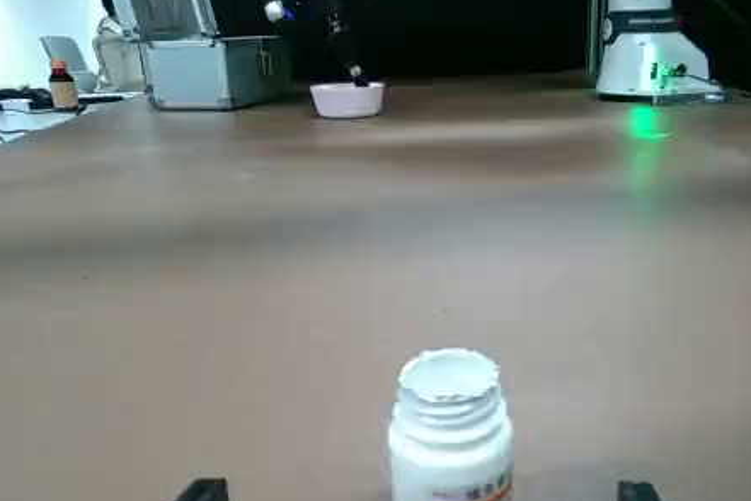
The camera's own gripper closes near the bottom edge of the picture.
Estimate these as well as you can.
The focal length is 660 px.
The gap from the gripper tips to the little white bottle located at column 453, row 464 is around 0.011 meters.
